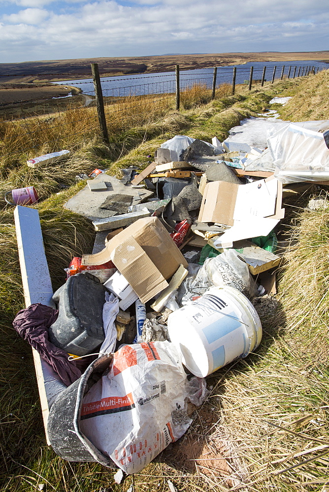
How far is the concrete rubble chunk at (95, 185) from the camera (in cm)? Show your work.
Endpoints: (87, 186), (105, 184)
Physical size ≈ 26.9 cm
Apparent size = √((105 - 87)² + (186 - 184)²) = 18 px
Focal length ≈ 260 px
Distance = focal length × physical size / apparent size = 260 × 26.9 / 18 = 388.6 cm
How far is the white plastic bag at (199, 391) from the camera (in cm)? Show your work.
Endpoints: (198, 377), (198, 406)
Physical size ≈ 21.3 cm
Apparent size = 406 - 377 = 29 px
Distance = focal length × physical size / apparent size = 260 × 21.3 / 29 = 191.0 cm
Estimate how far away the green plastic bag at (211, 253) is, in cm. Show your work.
Endpoints: (199, 264), (220, 252)
Physical size ≈ 26.9 cm
Apparent size = √((220 - 199)² + (264 - 252)²) = 24 px
Distance = focal length × physical size / apparent size = 260 × 26.9 / 24 = 291.4 cm
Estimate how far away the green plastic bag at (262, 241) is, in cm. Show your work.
Endpoints: (251, 241), (274, 232)
Physical size ≈ 27.4 cm
Apparent size = √((274 - 251)² + (241 - 232)²) = 25 px
Distance = focal length × physical size / apparent size = 260 × 27.4 / 25 = 285.0 cm
